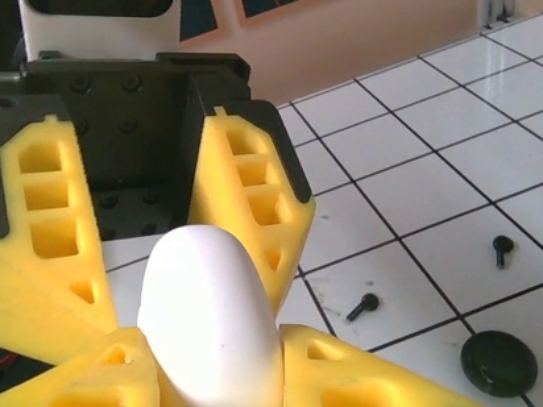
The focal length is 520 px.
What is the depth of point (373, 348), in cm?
42.3
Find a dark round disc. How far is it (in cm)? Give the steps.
Pixel: (500, 361)
Edge pixels: (498, 331), (498, 397)
Size in the image = 397 - 331 = 66 px
Real size ~ 4.7 cm
Distance = focal length * real size / size in the image = 520 * 4.7 / 66 = 37.0 cm
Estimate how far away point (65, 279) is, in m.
0.113
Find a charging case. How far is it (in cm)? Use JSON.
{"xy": [210, 324], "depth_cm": 7.8}
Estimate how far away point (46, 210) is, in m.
0.121
